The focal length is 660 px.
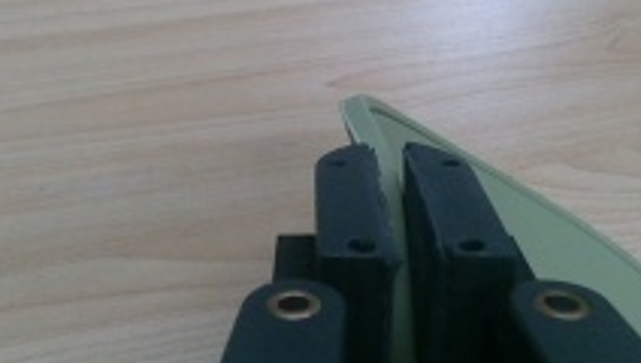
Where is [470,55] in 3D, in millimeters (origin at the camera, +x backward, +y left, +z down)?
(-265, -61, -51)

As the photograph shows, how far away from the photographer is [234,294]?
192mm

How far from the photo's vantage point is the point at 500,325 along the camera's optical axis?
0.075m

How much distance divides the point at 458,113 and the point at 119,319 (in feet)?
0.456

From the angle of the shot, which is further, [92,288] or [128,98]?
[128,98]

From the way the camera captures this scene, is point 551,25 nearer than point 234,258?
No

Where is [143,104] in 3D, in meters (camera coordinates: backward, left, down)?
(-0.232, 0.063, -0.027)

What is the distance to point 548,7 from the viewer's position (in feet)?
0.955

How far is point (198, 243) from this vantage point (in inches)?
7.91

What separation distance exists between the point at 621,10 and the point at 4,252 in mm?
269

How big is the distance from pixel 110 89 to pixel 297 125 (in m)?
0.069

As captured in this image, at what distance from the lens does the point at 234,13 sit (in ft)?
0.875

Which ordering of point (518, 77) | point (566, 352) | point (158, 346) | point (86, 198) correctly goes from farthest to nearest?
point (518, 77) > point (86, 198) > point (158, 346) > point (566, 352)

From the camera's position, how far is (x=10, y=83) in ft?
0.761

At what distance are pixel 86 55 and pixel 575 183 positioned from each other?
18.4 cm

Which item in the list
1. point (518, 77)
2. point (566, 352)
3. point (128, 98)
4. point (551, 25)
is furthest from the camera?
point (551, 25)

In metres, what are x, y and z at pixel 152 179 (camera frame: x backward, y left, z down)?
(-0.213, 0.054, -0.001)

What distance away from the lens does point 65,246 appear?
7.69 inches

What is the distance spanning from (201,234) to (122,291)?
0.029 m

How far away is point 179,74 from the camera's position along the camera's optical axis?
242 millimetres

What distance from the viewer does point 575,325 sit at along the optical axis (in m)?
0.068

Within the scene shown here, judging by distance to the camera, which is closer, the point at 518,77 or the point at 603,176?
the point at 603,176
